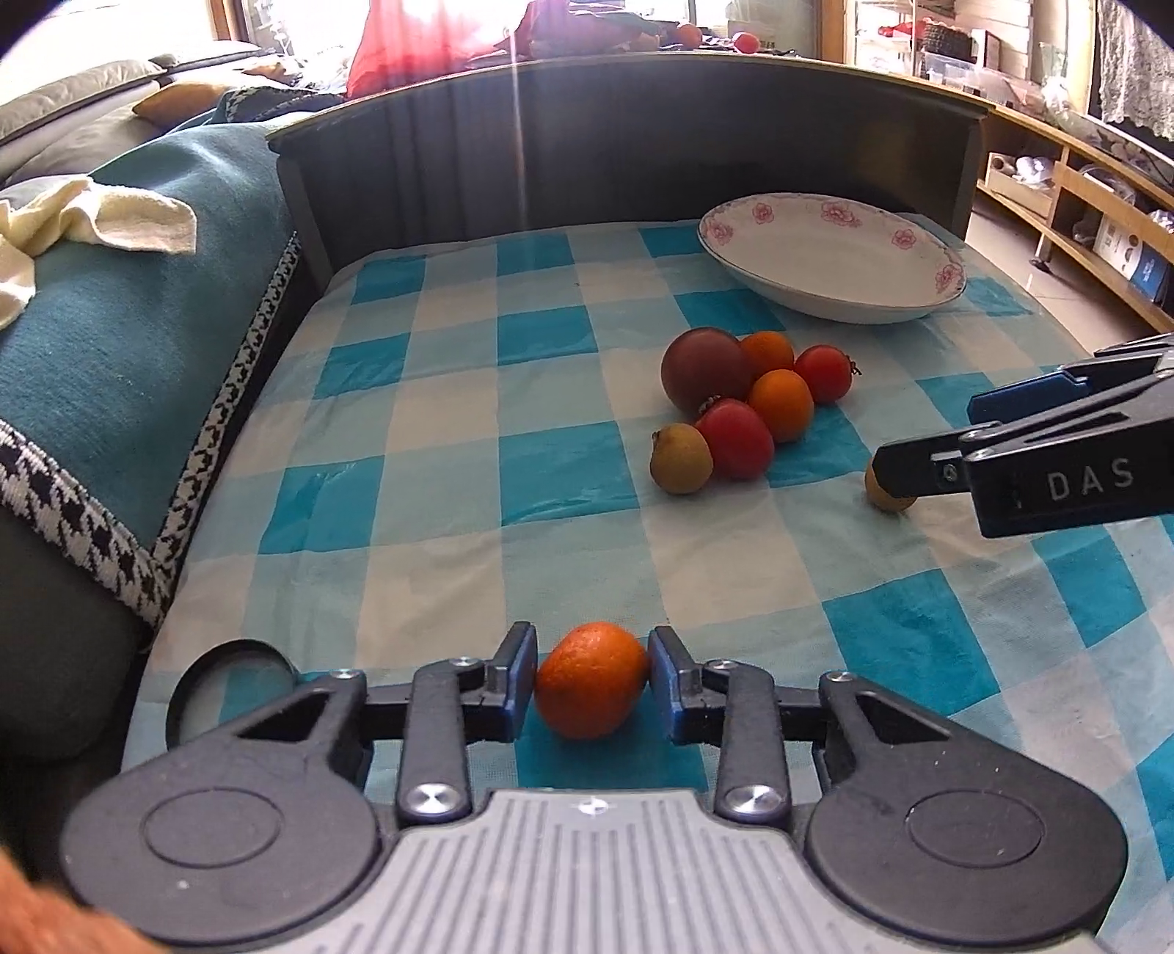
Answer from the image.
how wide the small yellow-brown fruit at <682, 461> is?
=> Around 24 mm.
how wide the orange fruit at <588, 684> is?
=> Around 35 mm.
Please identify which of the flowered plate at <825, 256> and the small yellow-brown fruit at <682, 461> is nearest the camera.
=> The small yellow-brown fruit.
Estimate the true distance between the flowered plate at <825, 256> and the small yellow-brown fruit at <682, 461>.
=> Around 244 mm.
